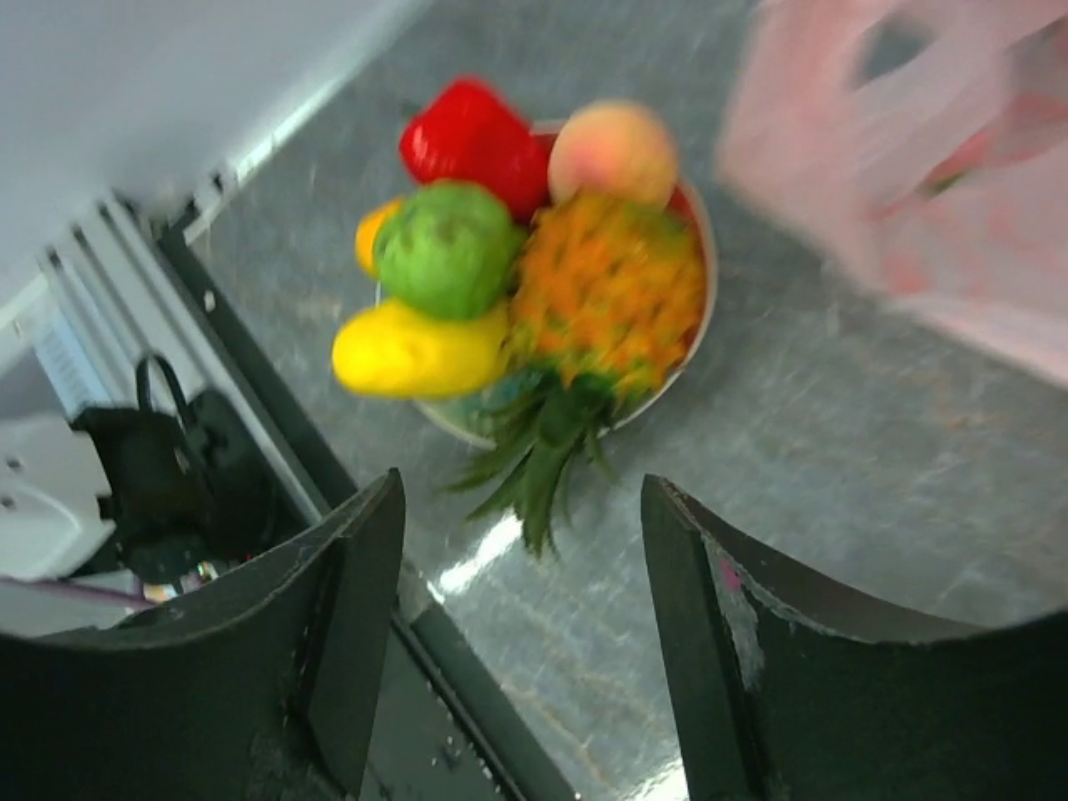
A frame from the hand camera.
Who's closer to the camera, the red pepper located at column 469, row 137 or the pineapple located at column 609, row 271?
The pineapple, I think.
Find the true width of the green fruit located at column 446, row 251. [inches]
2.6in or so.
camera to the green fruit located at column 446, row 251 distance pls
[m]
The camera is 0.311m from the green fruit located at column 446, row 251.
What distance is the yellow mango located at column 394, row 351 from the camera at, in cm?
36.8cm from the camera.
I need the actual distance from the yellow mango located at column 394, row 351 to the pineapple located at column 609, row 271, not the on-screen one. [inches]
~5.2in
